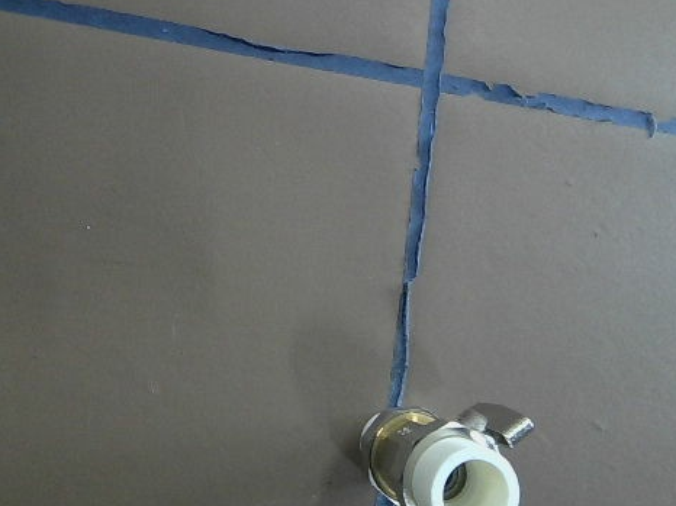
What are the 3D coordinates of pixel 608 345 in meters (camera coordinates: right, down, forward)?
(0.140, 0.048, 0.351)

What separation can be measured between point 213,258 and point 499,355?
149 millimetres

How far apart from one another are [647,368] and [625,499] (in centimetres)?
6.7

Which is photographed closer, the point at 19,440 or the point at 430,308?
the point at 19,440

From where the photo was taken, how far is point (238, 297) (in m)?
0.318

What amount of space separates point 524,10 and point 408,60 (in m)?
0.072

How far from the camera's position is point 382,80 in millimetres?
343

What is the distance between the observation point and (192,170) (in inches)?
12.59

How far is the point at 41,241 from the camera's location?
11.95 inches

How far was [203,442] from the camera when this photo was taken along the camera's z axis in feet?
1.009

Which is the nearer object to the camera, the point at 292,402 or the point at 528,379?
the point at 292,402

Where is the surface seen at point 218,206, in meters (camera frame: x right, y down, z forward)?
(-0.057, -0.022, 0.320)

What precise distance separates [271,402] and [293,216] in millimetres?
89

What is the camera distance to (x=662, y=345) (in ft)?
1.173

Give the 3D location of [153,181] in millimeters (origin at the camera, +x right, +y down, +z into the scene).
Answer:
(-87, -33, 316)

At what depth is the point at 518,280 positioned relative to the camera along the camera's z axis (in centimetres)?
34.6

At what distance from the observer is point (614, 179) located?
362 mm

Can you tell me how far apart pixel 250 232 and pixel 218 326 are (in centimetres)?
4.7

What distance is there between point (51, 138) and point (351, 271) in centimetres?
15.4

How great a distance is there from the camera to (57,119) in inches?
12.21

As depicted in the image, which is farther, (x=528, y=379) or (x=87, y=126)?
(x=528, y=379)
